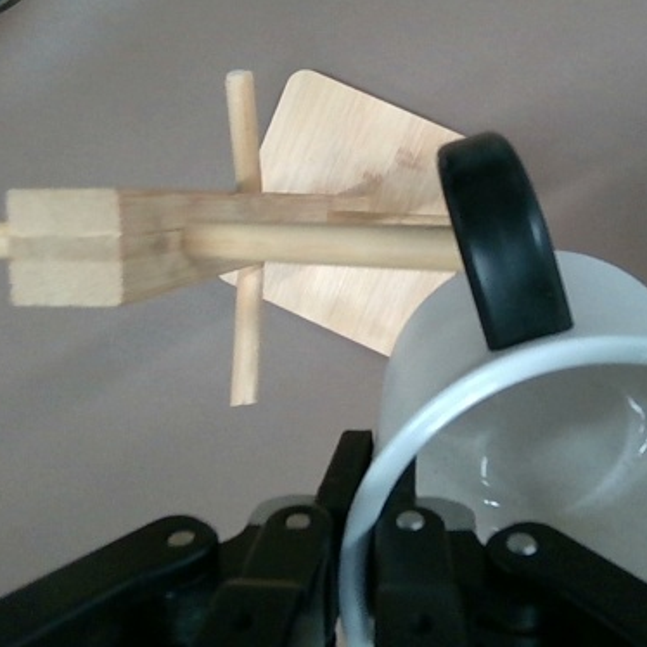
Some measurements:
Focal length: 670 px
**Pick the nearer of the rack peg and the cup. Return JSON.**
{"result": "rack peg"}

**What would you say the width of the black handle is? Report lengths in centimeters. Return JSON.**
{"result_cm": 1.5}

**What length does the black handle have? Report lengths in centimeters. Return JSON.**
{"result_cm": 3.8}

